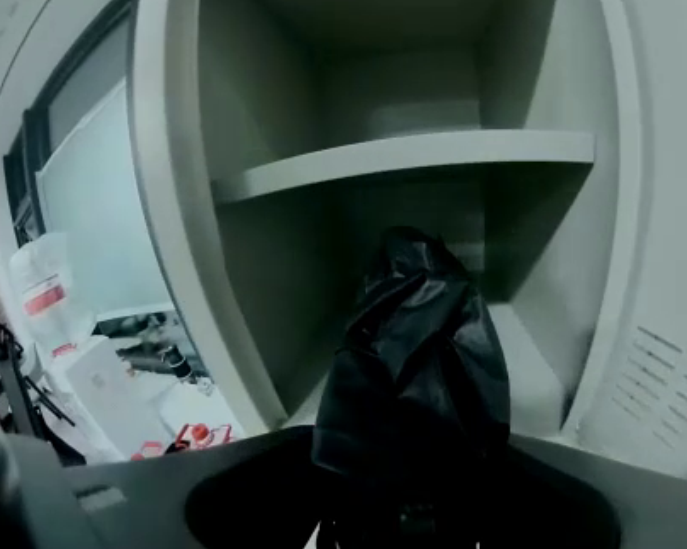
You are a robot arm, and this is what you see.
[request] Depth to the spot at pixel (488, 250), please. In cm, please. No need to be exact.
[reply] ~43 centimeters
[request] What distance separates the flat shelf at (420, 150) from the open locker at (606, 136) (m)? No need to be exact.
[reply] ~0.12 meters
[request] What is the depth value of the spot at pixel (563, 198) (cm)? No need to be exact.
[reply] ~16 centimeters
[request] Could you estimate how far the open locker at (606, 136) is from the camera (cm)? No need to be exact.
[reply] ~10 centimeters
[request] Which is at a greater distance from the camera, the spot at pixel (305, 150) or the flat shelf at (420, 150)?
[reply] The spot at pixel (305, 150)
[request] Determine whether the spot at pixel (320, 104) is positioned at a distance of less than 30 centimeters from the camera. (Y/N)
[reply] N
